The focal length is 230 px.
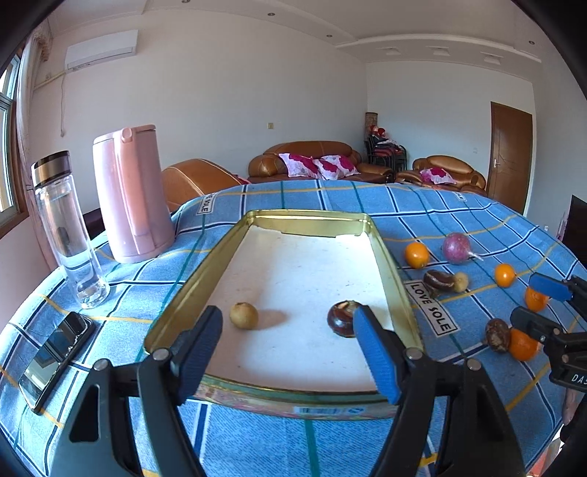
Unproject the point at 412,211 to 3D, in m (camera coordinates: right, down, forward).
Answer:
(0.261, -0.083, 0.410)

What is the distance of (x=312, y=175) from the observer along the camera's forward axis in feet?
7.796

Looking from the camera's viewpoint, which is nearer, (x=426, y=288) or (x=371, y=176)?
(x=426, y=288)

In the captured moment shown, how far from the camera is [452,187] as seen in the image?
249.4cm

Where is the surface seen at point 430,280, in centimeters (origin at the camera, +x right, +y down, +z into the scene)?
(16.5, 3.4, 21.9)

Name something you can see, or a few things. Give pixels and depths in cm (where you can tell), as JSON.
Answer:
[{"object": "gold tin tray", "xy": [191, 279], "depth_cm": 19.8}, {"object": "small tan fruit", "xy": [243, 316], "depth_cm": 19.0}, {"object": "phone", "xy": [55, 360]}, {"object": "dark mangosteen", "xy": [343, 319], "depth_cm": 17.8}, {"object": "glass bottle", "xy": [68, 235]}, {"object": "pink kettle", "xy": [130, 198], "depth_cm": 24.7}]

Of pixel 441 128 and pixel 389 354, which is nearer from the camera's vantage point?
pixel 389 354

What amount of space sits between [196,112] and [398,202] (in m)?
2.398

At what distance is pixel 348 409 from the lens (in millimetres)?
106

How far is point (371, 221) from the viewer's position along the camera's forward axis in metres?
0.309

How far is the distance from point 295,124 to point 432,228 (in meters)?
3.022

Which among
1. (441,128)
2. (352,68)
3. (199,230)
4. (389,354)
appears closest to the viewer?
(389,354)

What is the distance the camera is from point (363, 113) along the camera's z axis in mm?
3685

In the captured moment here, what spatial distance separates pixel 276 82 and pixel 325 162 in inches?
52.11

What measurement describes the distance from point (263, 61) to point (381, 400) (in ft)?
10.730

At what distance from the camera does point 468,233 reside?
1.178 feet

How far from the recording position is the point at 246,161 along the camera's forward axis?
2.588 metres

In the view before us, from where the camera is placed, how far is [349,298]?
23.2cm
